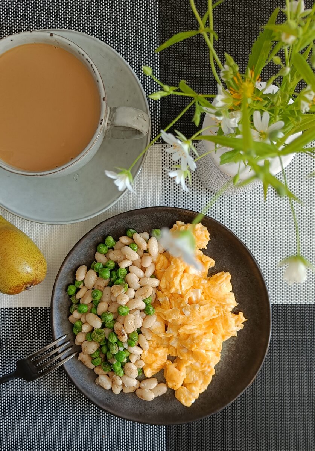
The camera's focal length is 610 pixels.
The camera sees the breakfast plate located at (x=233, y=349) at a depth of 544 mm.
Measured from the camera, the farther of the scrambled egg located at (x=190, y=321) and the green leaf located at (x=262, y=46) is the scrambled egg.
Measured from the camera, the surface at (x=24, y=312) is 560 mm away.
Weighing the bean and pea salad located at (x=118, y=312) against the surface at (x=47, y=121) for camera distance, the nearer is the surface at (x=47, y=121).
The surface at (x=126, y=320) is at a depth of 524 mm.
